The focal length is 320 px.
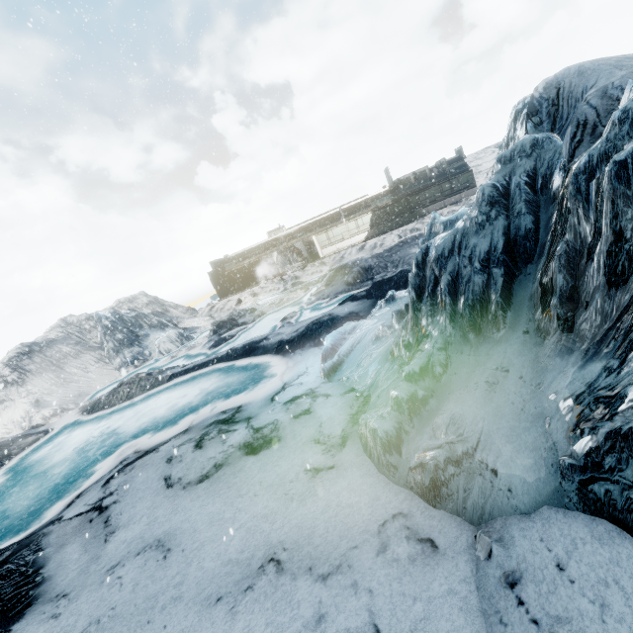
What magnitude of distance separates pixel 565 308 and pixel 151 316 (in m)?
33.4

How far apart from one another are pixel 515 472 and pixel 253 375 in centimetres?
1130

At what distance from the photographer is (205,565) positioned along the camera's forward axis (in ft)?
17.3

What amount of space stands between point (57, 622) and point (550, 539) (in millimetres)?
7549

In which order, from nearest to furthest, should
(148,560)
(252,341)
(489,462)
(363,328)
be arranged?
(489,462) → (148,560) → (363,328) → (252,341)

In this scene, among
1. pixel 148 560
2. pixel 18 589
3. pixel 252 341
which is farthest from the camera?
pixel 252 341

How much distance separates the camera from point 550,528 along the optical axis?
3332mm

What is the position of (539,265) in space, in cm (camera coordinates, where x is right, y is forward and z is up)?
(331, 470, 76)

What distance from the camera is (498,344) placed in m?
4.77

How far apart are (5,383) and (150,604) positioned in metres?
24.8

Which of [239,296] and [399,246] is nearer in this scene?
[399,246]

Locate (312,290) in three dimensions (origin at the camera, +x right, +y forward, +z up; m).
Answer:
(-0.38, 27.28, 2.26)

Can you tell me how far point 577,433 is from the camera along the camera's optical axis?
10.6 feet

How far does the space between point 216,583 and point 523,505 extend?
4542 millimetres

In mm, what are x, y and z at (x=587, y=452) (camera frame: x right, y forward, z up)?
(2684, 3141, -1349)

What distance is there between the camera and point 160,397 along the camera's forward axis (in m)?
16.4

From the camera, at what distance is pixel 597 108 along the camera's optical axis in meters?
4.34

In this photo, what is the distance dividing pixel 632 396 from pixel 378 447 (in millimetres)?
3610

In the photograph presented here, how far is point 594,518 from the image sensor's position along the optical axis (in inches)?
123

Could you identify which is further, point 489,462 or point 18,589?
point 18,589

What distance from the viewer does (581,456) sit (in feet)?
10.5

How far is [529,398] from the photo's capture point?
159 inches
